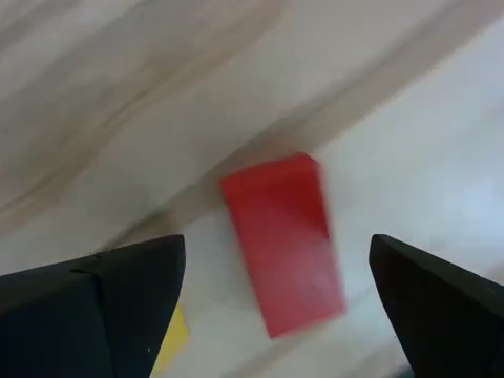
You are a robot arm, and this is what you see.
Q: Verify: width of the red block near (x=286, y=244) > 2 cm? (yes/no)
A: Yes
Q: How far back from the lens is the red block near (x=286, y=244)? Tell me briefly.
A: From the viewpoint of this photo, the red block near (x=286, y=244) is 11.6 cm away.
